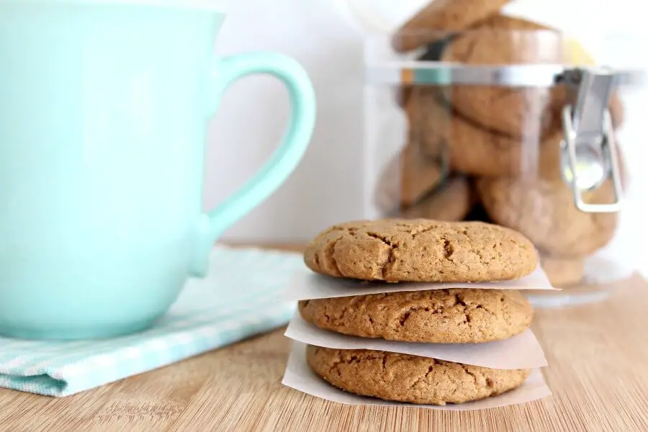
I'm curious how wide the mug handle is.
It measures about 3.8 cm.
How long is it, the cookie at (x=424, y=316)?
I'd say 7.1 cm.
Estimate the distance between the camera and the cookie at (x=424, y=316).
Depth: 37.0 cm.
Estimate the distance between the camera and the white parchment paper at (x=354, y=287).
I'd say 39.2 cm.
